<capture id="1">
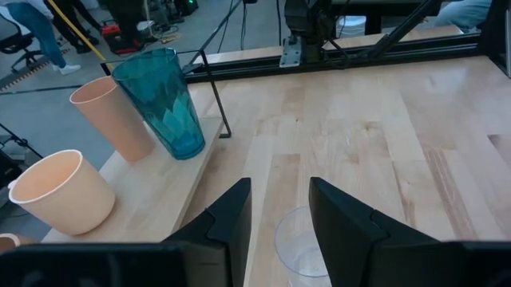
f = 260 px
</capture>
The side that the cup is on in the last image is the left.
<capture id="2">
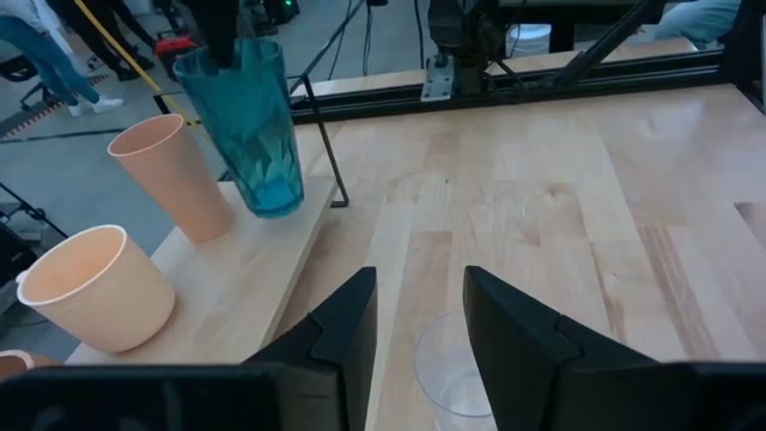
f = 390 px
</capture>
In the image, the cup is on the left.
